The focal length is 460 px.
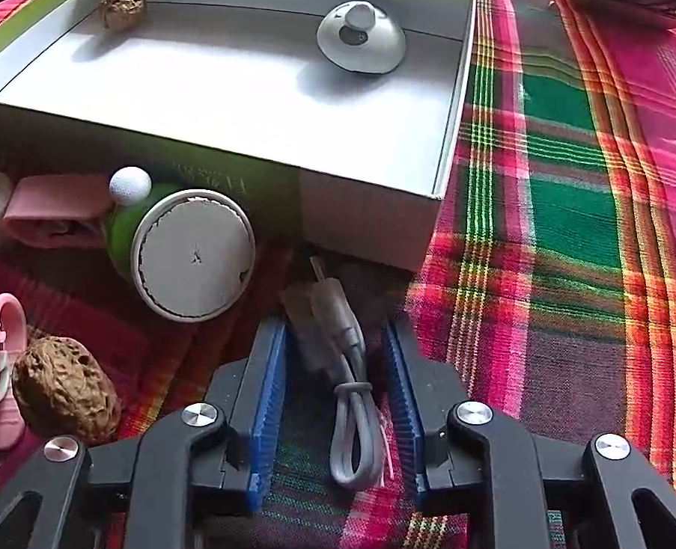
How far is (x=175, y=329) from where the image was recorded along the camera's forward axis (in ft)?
0.437

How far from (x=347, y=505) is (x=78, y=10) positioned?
30.4 cm

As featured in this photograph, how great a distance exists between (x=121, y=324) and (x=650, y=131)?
0.248m

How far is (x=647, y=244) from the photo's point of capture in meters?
0.150

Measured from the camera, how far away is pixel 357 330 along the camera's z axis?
0.121m

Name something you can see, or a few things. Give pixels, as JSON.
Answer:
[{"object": "grey cable", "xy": [356, 428]}]

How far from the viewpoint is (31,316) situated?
0.132 meters

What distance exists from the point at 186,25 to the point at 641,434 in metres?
0.281

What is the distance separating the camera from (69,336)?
129 mm

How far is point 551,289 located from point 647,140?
115 mm

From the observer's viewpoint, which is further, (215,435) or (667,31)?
(667,31)

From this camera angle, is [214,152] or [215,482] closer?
[215,482]

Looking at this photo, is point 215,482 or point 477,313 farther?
point 477,313

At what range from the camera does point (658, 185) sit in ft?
0.541

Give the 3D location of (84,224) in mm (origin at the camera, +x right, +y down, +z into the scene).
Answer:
(-82, -14, 133)

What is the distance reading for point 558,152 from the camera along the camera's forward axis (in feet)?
0.572

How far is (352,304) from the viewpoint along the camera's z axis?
0.138 metres

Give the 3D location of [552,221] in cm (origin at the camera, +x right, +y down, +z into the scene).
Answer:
(7.8, -1.7, 15.4)
